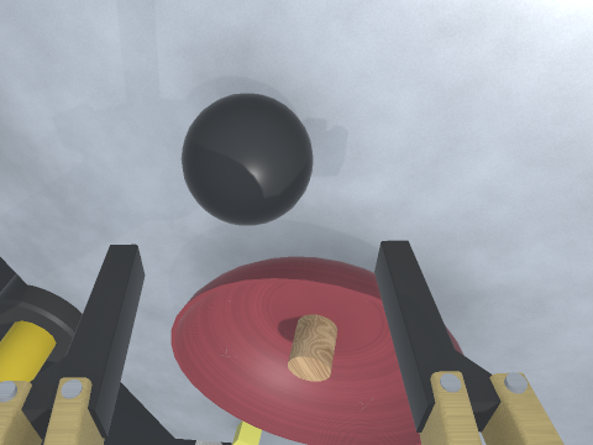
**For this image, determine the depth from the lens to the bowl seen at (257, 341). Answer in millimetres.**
355

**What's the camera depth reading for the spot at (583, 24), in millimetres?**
187

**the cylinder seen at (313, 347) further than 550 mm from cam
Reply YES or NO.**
NO

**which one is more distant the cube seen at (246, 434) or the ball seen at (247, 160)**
cube

